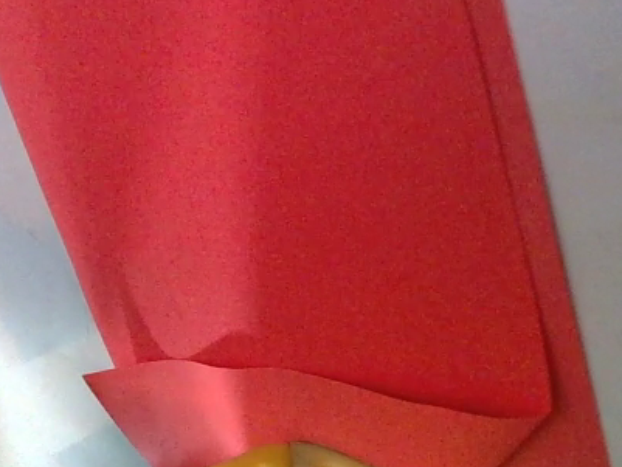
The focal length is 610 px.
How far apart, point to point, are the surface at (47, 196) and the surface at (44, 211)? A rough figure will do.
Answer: I get 1 centimeter.
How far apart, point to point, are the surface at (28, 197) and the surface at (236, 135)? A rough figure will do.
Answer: I get 8 centimeters.
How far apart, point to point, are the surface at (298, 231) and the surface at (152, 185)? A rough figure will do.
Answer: I get 3 centimeters.
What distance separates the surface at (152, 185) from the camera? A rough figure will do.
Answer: Somewhere near 10 centimeters.
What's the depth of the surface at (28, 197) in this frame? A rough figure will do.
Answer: The camera is 14 centimeters from the surface at (28, 197).
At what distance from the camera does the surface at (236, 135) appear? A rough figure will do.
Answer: Its depth is about 8 centimeters.
